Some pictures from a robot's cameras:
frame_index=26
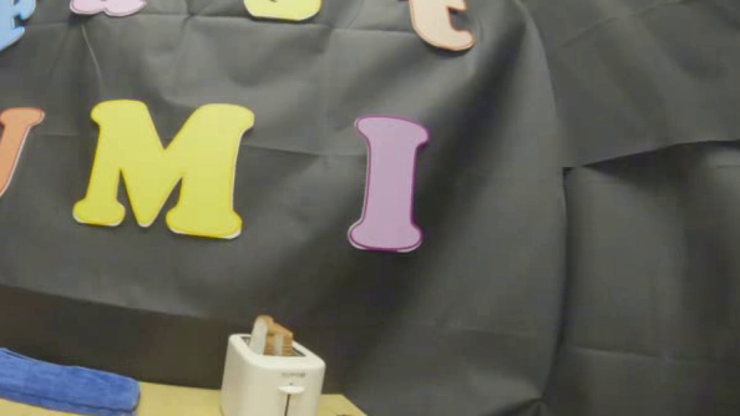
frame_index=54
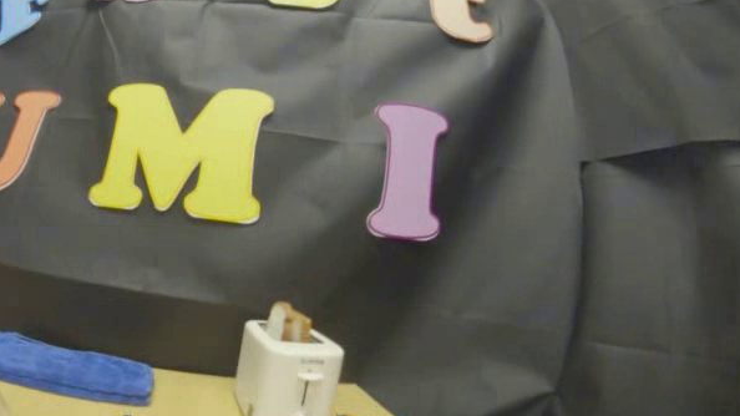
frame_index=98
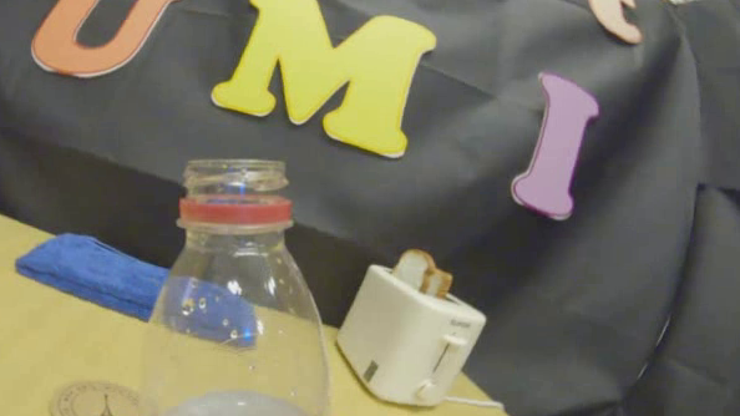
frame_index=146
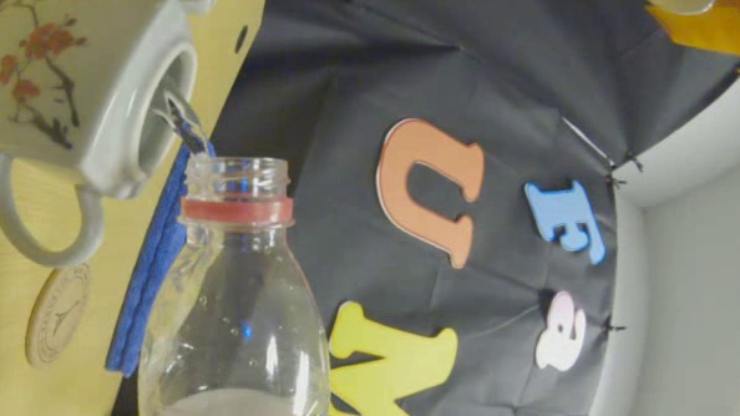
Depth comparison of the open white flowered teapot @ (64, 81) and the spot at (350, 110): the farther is the spot at (350, 110).
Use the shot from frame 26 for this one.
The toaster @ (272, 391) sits 49.3 cm from the camera.
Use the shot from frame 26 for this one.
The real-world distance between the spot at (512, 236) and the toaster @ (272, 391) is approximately 59.9 cm.
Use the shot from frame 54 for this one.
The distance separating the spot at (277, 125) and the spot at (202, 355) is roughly 55.6 cm.
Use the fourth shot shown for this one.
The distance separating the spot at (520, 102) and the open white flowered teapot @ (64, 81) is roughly 137.4 cm.
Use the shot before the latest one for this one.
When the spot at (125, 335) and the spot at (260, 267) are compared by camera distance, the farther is the spot at (125, 335).
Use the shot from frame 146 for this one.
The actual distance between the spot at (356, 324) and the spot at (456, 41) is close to 95.4 cm.
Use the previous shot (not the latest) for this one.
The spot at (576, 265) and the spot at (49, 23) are 128.6 cm apart.
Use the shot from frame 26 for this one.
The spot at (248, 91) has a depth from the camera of 82.3 cm.
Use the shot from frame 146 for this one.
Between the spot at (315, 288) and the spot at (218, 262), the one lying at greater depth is the spot at (315, 288).
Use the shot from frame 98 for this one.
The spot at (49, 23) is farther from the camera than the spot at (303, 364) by 50.3 cm.
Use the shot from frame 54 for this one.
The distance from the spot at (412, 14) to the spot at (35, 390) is 122.0 cm.
